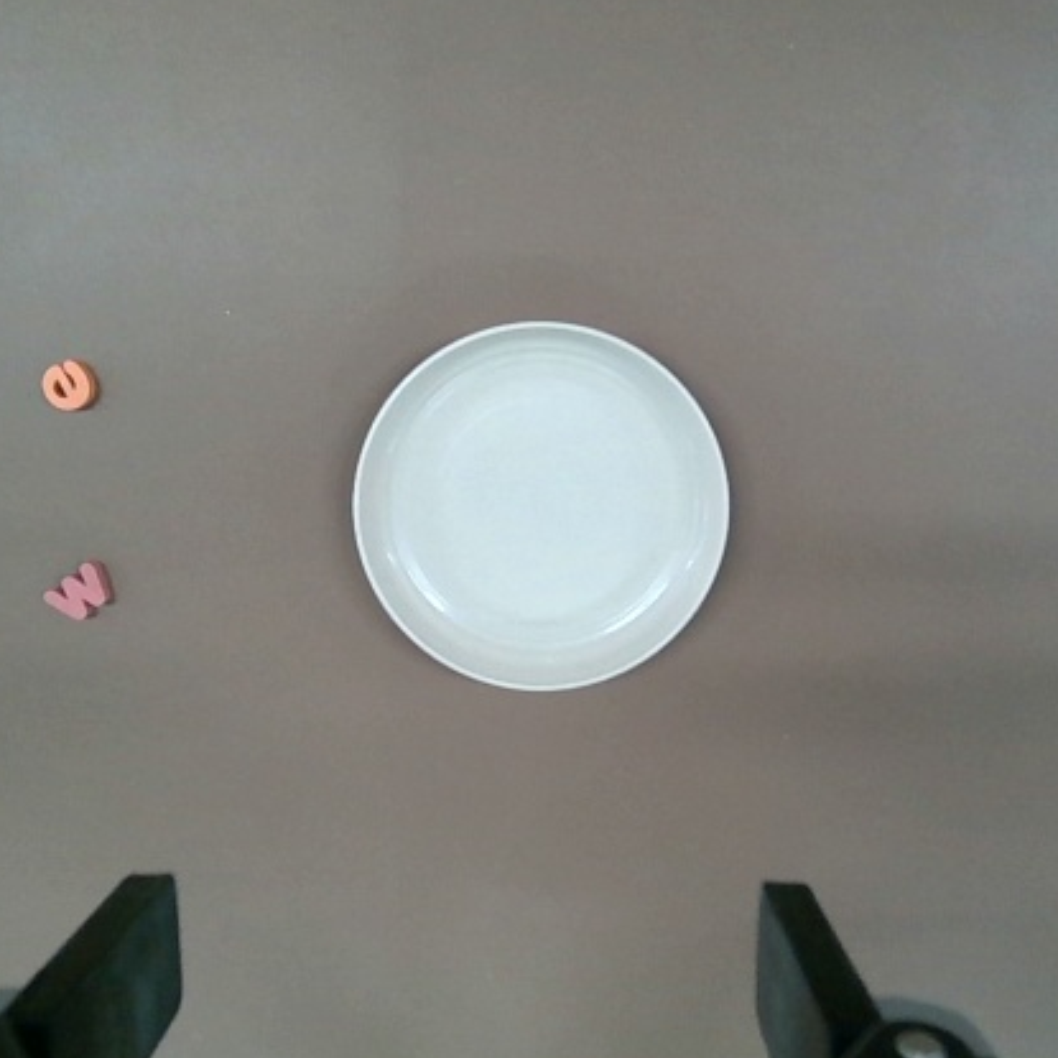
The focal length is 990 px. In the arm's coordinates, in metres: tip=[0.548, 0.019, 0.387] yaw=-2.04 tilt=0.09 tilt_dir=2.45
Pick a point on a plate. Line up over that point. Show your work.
Plate: pixel (544, 478)
Where the gripper would land: (527, 514)
Error right in the picture ≈ 0.009 m
Error up in the picture ≈ 0.020 m
Picture right, in the arm's axes = (cos(yaw), sin(yaw)) = (cos(-2.04), sin(-2.04)) = (-0.452, -0.892)
Picture up, in the arm's axes = (-sin(yaw), cos(yaw)) = (0.892, -0.452)
Move = error right * picture right + error up * picture up = 0.009 * (-0.452, -0.892) + 0.020 * (0.892, -0.452) = (0.014, -0.017) m
Target = tip + move = (0.548, 0.019) + (0.014, -0.017) = (0.562, 0.002) m
Length of the move = sqrt(0.014^2 + (-0.017)^2) = 0.022 m
Already lined up (within 0.02 m)? 0.022 >= 0.02, so no
